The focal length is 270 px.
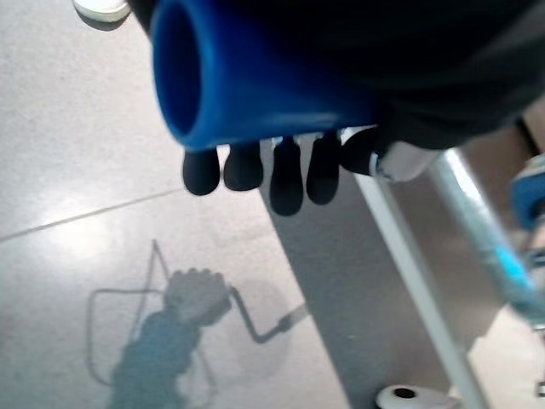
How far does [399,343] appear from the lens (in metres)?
0.567

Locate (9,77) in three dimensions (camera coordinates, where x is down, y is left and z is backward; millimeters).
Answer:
(-212, 400, -393)

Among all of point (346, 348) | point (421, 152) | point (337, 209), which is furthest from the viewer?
point (337, 209)

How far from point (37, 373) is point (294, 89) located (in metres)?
0.441

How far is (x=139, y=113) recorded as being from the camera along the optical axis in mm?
468

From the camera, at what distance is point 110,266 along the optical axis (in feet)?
1.255

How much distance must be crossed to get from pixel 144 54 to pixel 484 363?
993 millimetres

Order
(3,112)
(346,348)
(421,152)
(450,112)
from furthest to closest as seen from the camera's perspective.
(346,348), (3,112), (421,152), (450,112)

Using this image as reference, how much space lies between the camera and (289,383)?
0.443 m

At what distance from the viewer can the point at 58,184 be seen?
0.384m

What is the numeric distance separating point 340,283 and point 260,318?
0.616 ft

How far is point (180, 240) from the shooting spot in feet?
1.427

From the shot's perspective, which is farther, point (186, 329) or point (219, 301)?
point (219, 301)

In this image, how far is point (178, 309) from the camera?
0.404 m

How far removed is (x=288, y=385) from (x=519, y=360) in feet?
2.252

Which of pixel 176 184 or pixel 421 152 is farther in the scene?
pixel 176 184

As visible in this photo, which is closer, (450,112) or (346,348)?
(450,112)

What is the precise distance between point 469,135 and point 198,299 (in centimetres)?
41.8

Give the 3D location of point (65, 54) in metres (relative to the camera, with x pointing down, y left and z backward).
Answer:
(-0.272, 0.351, -0.439)

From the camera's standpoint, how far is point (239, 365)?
0.418 metres

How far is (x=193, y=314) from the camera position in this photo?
0.411 m

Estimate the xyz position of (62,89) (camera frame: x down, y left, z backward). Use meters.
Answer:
(-0.207, 0.340, -0.423)

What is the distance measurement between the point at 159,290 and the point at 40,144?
27.3 centimetres
